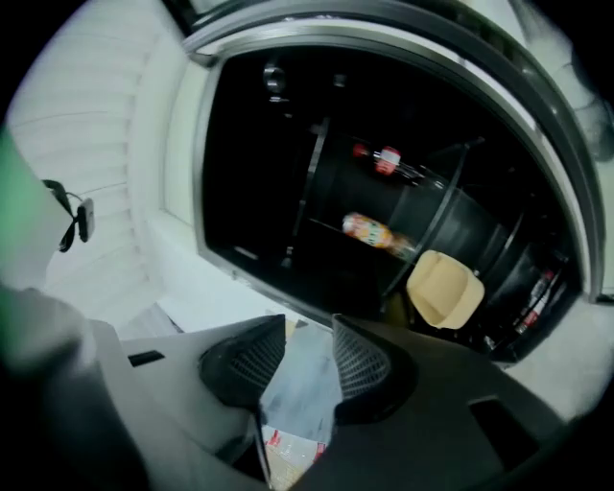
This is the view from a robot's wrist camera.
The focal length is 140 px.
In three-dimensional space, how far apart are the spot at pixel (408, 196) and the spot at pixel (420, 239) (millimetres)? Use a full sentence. The spot at pixel (408, 196) and the spot at pixel (420, 239) sit about 140 mm from each other.
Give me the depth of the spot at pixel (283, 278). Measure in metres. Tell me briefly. The depth of the spot at pixel (283, 278) is 0.259 m.
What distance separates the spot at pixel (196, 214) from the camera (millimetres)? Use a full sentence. Looking through the camera, the spot at pixel (196, 214) is about 231 mm away.
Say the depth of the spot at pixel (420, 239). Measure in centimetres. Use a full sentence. The spot at pixel (420, 239) has a depth from the camera of 38.6 cm.
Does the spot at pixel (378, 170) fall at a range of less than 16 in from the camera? yep
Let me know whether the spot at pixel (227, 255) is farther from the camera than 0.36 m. nope
